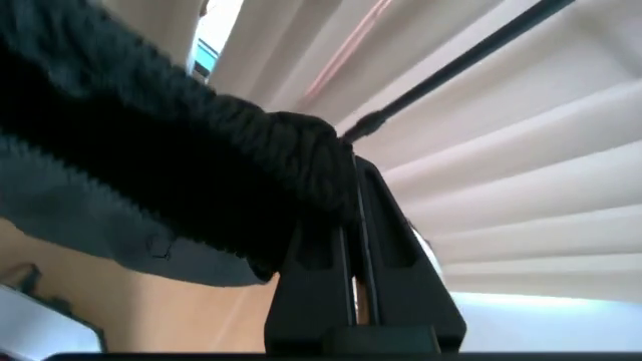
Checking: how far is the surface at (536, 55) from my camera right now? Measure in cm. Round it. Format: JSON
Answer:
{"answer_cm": 59}
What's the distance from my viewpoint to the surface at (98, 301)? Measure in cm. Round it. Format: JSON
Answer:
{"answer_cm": 97}
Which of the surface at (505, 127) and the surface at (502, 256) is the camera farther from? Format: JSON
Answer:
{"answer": "surface at (502, 256)"}
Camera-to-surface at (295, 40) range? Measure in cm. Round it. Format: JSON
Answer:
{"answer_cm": 76}
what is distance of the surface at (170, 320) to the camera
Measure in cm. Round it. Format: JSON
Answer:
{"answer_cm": 105}
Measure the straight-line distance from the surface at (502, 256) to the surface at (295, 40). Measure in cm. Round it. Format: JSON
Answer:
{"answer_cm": 96}
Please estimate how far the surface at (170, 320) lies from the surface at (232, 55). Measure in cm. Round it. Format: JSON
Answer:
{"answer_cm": 85}
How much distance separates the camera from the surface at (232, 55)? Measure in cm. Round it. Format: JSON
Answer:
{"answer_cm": 87}
